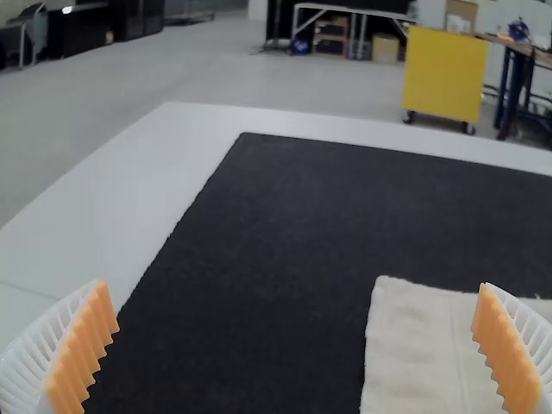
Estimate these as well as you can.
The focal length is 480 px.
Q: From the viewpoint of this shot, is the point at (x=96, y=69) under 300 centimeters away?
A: No
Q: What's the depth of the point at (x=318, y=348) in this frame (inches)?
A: 15.4
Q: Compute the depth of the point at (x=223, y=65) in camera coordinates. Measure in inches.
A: 195.7
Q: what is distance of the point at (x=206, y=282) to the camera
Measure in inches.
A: 18.2
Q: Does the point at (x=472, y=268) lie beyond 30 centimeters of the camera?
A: Yes
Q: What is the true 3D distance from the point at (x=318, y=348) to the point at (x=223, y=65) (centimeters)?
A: 498.0
